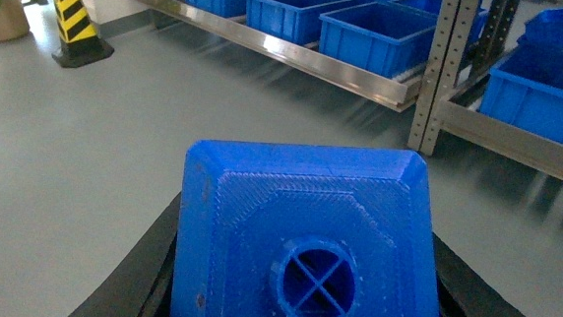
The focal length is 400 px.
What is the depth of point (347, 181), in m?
0.07
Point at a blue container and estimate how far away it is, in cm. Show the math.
Location: (281, 219)
Edge pixels: (178, 236), (431, 236)
Size in the image = 431 - 178 = 253 px
Physical size ≈ 4.4 cm
Distance from the camera = focal length * physical size / size in the image = 400 * 4.4 / 253 = 7.0 cm
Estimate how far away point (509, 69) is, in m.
1.38
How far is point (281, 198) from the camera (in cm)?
6.5
